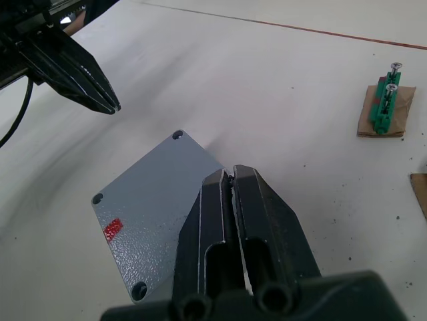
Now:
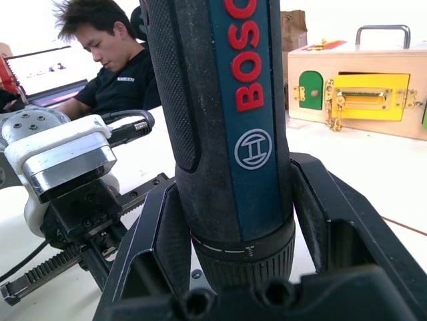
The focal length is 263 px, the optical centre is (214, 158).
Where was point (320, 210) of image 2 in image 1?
on the gripper
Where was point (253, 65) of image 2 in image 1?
moved
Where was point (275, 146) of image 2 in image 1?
moved
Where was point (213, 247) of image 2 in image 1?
moved
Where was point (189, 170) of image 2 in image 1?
out of view
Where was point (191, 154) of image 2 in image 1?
moved
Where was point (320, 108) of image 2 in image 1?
out of view
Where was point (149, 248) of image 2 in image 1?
on the gripper
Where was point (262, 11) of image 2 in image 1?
out of view
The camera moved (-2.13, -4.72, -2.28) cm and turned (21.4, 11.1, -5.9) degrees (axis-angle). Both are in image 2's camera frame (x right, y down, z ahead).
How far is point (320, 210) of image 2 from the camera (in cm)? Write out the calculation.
In image 1: it moves with the camera, so can't triangulate
Depth by eye ≈ 6.3 cm
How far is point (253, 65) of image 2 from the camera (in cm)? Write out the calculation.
In image 1: it moved, so can't triangulate
Depth by eye ≈ 6.2 cm
